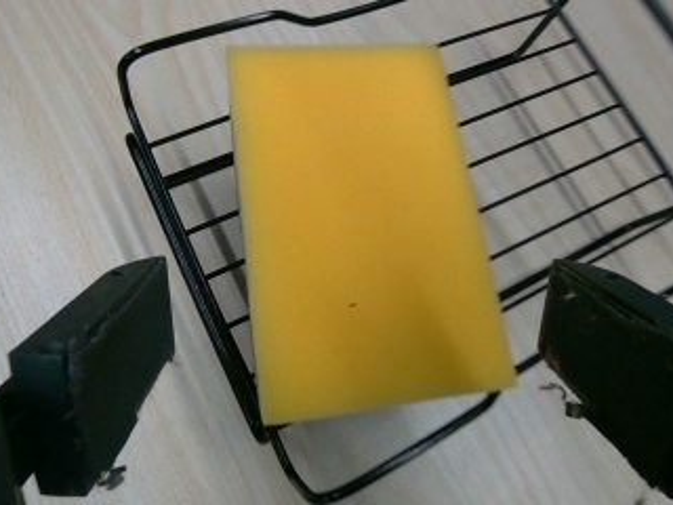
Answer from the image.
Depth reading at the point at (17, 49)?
~19.4 cm.

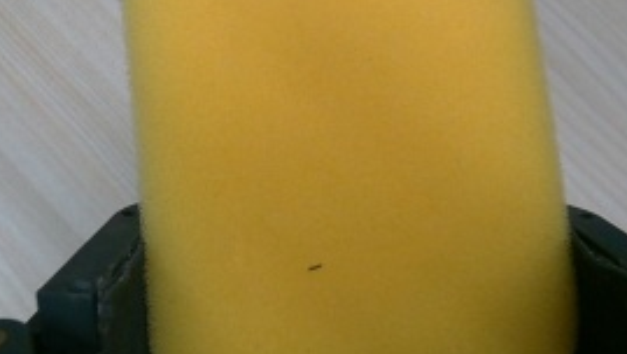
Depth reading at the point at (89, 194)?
~21.9 cm.

